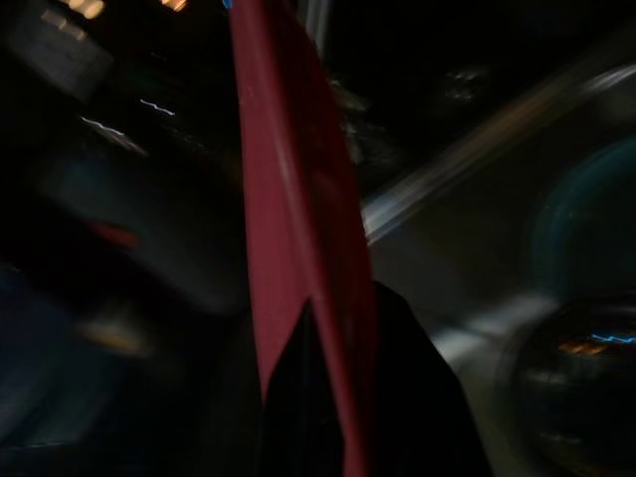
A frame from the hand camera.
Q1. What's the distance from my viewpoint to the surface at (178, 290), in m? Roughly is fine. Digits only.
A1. 0.47

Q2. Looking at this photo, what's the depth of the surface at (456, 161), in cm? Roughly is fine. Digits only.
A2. 41

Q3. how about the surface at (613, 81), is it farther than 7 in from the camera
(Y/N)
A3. Y

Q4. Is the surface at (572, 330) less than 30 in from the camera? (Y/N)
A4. Y

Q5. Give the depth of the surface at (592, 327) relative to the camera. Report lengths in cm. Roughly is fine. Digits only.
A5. 34

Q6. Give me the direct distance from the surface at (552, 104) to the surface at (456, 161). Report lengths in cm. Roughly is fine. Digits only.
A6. 10

